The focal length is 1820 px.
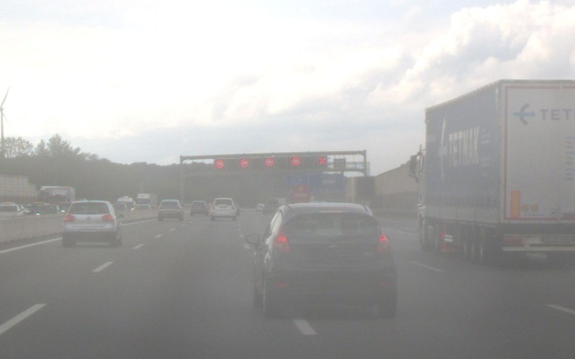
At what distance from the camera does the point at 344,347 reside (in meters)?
18.5

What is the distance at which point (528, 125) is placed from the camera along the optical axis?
3724cm

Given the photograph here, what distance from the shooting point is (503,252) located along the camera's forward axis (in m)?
40.7

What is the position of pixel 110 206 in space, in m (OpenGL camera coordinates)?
(-5.41, -0.83, -55.37)

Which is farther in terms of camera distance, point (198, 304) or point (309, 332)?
point (198, 304)

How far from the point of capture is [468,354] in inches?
704

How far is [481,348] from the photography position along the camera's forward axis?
1873 cm

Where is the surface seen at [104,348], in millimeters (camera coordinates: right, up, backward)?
(-1838, -1686, -18231)

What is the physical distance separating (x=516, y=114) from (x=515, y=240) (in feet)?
10.2

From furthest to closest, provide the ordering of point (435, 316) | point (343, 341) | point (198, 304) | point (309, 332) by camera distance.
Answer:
point (198, 304) > point (435, 316) > point (309, 332) > point (343, 341)

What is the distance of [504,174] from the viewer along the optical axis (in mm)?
40560

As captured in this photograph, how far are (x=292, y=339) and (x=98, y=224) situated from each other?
117 ft

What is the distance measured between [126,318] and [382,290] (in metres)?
3.67

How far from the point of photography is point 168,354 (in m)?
17.6

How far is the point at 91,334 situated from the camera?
1995 centimetres

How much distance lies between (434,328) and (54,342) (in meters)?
4.78

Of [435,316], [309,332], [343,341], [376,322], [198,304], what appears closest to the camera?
[343,341]

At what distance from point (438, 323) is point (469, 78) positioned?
1632cm

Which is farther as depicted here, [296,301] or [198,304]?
[198,304]

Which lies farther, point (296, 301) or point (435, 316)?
point (435, 316)

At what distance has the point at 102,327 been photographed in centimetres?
2087

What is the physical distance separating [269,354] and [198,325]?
160 inches

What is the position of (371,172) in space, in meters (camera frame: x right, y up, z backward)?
(0.98, 0.09, -21.15)
